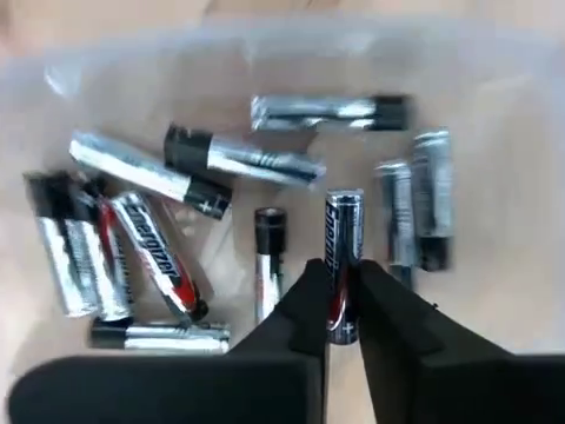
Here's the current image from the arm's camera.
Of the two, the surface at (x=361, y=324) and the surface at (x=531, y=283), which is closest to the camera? The surface at (x=361, y=324)
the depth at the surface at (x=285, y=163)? 0.122 m
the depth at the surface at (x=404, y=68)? 0.133 m
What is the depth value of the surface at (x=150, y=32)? 0.131 m
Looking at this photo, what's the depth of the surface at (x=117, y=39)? 0.132 m
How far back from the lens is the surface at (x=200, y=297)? 0.139 m
